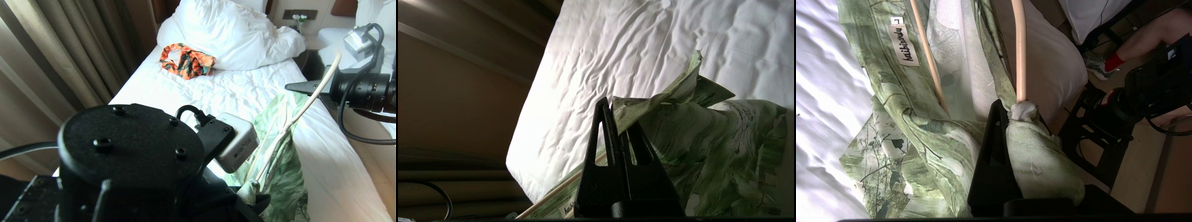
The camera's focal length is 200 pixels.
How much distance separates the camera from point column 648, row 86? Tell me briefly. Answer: I'd say 47.4 centimeters.
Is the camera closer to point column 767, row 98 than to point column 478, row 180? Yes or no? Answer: yes
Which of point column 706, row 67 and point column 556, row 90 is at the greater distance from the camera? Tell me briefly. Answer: Point column 556, row 90 is further away.
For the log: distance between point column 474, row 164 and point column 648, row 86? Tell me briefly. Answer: It's about 139.3 centimeters.
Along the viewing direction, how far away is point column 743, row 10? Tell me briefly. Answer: Maybe 37.3 centimeters.
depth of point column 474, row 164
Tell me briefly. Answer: It's 137.1 centimeters away.
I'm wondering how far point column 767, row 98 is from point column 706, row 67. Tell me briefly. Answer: I get 11.9 centimeters.
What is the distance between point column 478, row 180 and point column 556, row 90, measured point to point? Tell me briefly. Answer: The distance is about 111.4 centimeters.
